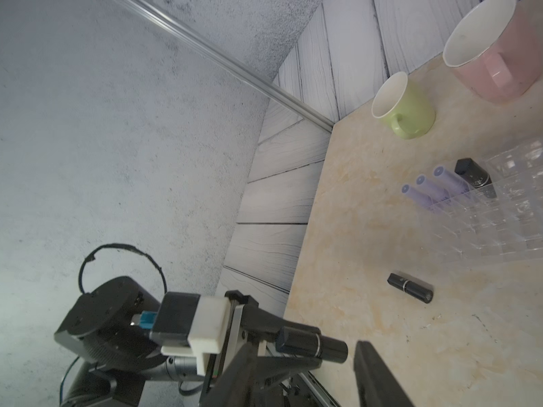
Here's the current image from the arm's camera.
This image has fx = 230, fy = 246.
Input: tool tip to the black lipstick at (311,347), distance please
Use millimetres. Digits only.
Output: 130
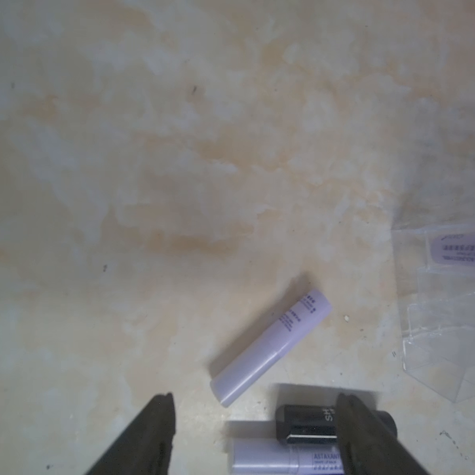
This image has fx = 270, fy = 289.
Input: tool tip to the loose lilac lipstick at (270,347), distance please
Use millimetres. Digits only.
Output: 54
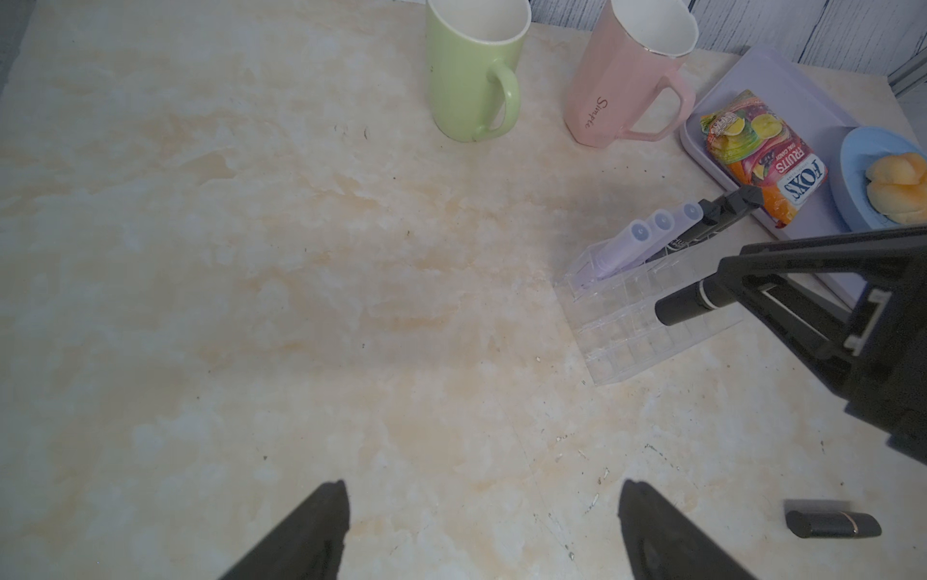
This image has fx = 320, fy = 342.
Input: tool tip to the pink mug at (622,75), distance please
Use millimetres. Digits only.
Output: 318
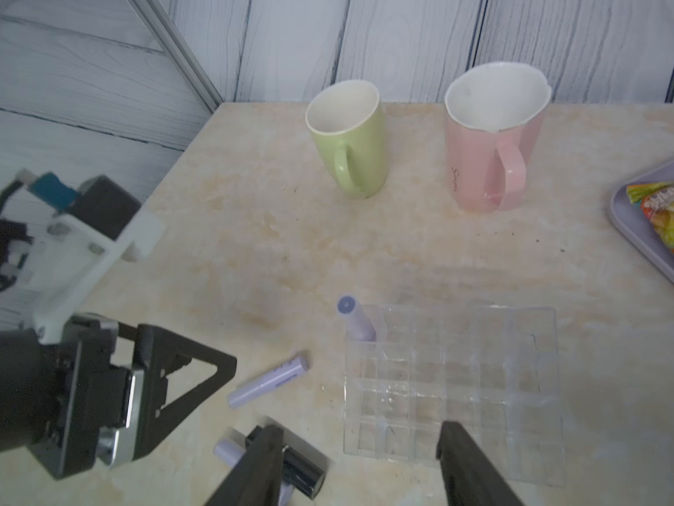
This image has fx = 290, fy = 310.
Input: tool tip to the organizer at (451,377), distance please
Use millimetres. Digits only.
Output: 180
